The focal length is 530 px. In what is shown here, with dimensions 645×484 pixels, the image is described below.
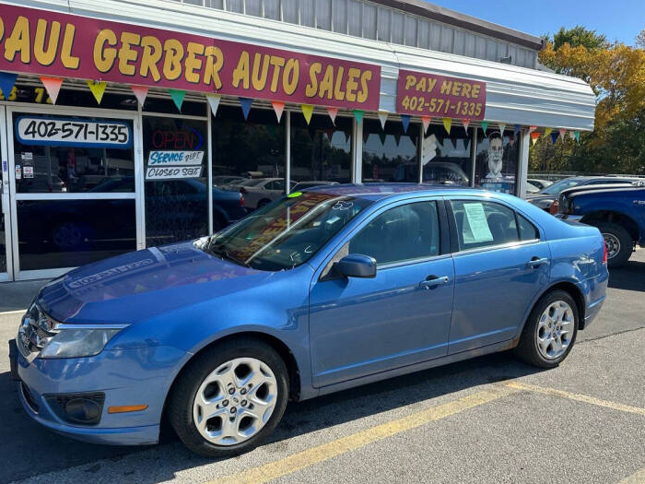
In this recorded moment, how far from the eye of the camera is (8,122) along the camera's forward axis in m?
6.67

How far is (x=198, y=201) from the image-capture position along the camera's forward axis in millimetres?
8255

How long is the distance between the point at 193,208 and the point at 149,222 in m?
0.73

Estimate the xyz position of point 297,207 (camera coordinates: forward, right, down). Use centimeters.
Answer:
(410, -20, -27)

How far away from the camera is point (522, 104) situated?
1016 centimetres

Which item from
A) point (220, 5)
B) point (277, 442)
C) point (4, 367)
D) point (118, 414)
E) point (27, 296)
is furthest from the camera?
point (220, 5)

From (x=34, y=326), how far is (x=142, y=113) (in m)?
5.11

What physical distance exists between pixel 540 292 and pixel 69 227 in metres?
6.11

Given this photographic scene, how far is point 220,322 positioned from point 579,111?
1058 cm

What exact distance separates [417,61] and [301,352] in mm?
6924

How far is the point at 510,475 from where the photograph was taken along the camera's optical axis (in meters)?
2.93

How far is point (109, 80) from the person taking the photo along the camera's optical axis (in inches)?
234

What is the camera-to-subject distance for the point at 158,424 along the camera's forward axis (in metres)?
2.83

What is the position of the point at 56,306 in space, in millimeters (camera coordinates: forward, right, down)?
(3048, -1539, 373)

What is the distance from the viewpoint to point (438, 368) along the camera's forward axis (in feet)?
14.6

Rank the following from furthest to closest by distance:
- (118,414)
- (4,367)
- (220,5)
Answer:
(220,5)
(4,367)
(118,414)

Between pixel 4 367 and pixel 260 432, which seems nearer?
pixel 260 432

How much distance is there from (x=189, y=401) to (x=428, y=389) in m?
1.94

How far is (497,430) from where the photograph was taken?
11.2 feet

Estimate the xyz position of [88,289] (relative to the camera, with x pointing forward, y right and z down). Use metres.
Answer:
(3.14, -1.39, 0.29)

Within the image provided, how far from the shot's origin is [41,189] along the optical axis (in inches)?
275

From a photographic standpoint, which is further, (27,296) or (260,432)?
(27,296)
